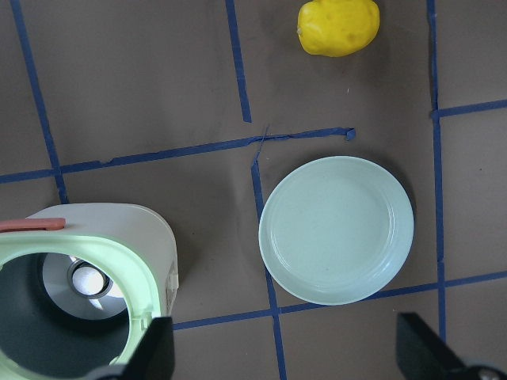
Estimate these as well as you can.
> Check: the cooker at (78, 285) lies to the left of the end effector?
yes
> I'd like the distance from the camera to the cooker at (78, 285). I need it in centimeters.
42.0 cm
